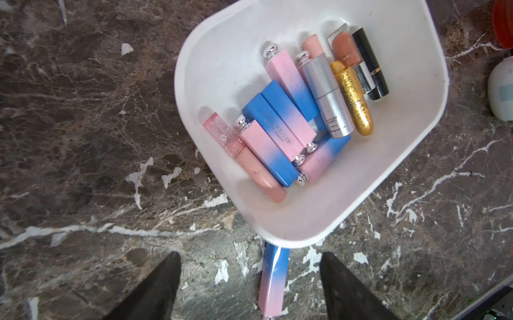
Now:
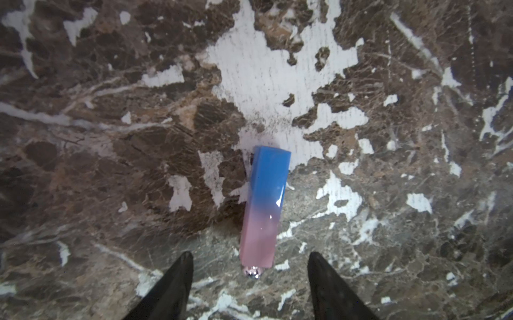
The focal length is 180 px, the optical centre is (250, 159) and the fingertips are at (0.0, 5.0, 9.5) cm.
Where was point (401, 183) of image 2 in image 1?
[349, 247]
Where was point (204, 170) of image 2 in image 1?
[237, 253]
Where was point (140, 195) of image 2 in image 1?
[197, 275]
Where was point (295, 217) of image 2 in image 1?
[290, 277]
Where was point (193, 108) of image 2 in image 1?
[232, 216]
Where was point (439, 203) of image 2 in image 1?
[371, 256]
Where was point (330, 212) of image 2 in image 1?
[311, 271]
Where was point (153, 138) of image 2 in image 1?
[207, 237]
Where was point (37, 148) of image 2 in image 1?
[134, 252]
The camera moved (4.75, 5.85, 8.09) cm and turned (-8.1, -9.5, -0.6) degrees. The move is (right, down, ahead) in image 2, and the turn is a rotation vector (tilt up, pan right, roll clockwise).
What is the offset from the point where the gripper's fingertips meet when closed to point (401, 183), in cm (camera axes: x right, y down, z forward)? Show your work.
In image 1: (349, 247)
Lens distortion: small, but non-square pixels can throw off triangulation
Depth by eye ~ 13.9 cm
Right of the camera ~ 11.7 cm
Down from the camera ~ 1.7 cm
Offset = (right, down, depth) - fingertips = (11.7, 1.7, 13.9) - (0.0, 5.0, 9.5) = (11.7, -3.3, 4.4) cm
Would the fingertips close on that exact spot? no
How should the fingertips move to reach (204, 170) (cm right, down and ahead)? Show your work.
In image 1: (237, 253)
Lens distortion: small
Corrected for the turn = (237, 253) rotated by (8.1, 9.5, 0.6) degrees = (266, 223)
Parallax in x = 266 - 204 = 62 px
Pixels from centre = 266 - 250 = 16 px
Depth = (focal length * move right - pixels from centre * move ahead) / parallax = (180 * 4.75 - 16 * 8.09) / 62 = (855 - 129.44) / 62 = 725.56 / 62 = 11.7 cm
Right of the camera = (x - centre x) * depth / focal length = (204 - 250) * 11.7 / 180 = -3.0 cm
Down from the camera = (y - centre y) * depth / focal length = (170 - 159) * 11.7 / 180 = 0.7 cm
Offset = (right, down, depth) - fingertips = (-3.0, 0.7, 11.7) - (0.0, 5.0, 9.5) = (-3.0, -4.3, 2.2) cm
Would the fingertips close on that exact spot? no
